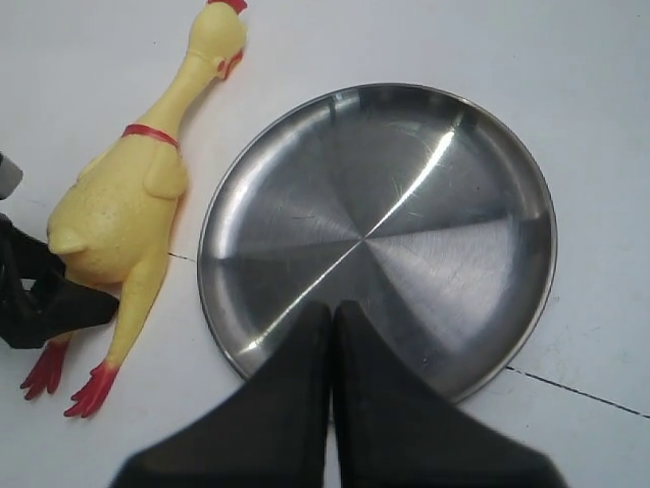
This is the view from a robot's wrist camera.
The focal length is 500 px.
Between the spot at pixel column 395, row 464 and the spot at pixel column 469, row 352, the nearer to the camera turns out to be the spot at pixel column 395, row 464.
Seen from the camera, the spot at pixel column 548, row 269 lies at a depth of 33.4 centimetres.
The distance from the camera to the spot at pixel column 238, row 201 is 43.1 centimetres.
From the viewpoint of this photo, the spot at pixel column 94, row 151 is 50.9 centimetres away.
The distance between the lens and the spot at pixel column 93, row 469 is 38.3 centimetres.
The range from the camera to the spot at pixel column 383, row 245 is 38.4 centimetres.
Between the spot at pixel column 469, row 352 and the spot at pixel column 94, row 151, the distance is 40.7 centimetres.
